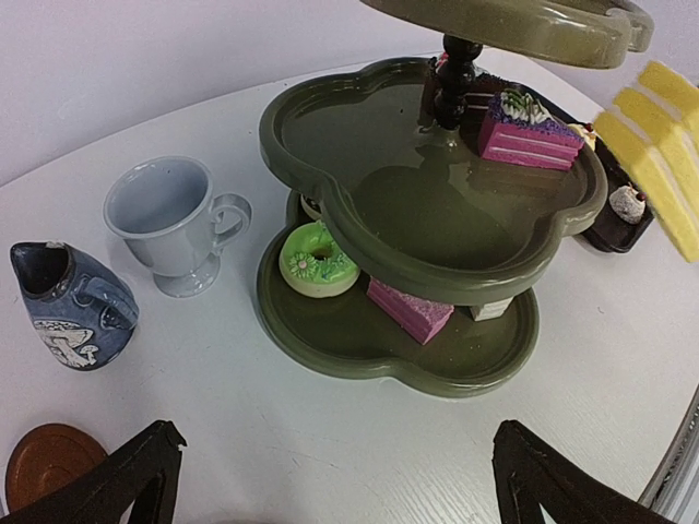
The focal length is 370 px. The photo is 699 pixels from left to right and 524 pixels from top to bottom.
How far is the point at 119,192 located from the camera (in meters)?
0.250

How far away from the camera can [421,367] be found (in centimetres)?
27.2

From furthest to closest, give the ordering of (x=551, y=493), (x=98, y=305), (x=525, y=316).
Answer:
(x=525, y=316) → (x=98, y=305) → (x=551, y=493)

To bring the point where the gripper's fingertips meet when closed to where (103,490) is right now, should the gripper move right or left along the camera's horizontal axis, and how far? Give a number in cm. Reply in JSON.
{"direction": "left", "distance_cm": 4.8}

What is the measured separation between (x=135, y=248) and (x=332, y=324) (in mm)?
161

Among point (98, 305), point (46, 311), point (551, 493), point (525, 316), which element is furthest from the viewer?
point (525, 316)

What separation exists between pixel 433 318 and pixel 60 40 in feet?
1.740

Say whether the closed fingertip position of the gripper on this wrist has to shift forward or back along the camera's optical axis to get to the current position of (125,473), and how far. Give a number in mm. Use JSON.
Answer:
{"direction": "back", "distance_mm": 29}

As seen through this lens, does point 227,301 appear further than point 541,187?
Yes

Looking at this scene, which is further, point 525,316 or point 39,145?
point 39,145

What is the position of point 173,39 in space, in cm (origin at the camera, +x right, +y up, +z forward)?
(-22.7, 29.8, 41.8)

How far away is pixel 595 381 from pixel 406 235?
254 mm

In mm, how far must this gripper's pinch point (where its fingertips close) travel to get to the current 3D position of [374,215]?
126

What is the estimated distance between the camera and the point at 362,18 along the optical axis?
1.814 ft

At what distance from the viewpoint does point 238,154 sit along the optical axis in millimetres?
424

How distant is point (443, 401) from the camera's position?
263 millimetres

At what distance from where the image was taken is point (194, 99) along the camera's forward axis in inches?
20.03

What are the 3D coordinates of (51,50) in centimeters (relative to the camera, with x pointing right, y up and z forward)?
(-36.3, 26.1, 32.4)

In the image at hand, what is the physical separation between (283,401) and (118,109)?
1.511ft

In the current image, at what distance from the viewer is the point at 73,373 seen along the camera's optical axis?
0.818 feet

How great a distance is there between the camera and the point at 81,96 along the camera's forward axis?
0.394 metres

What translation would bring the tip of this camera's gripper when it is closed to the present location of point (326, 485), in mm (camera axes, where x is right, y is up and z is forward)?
(-8, -104, 129)

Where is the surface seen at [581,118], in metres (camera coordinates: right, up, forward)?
(0.467, 0.265, 0.576)

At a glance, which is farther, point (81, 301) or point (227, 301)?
point (227, 301)

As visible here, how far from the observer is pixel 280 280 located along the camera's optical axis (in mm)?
312

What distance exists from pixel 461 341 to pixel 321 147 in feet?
0.615

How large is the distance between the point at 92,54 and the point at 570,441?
67.4 centimetres
